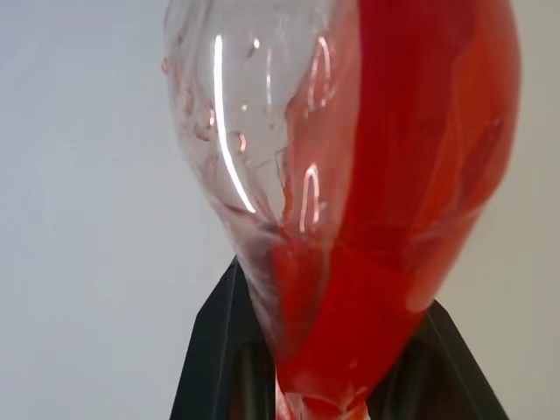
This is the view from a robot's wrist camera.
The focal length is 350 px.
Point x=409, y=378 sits 6.6 centimeters from the camera.
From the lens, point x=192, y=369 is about 5.7 centimeters away.
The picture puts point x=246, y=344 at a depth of 6.0 centimeters.
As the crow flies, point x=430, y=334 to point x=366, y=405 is 1.9 centimeters.
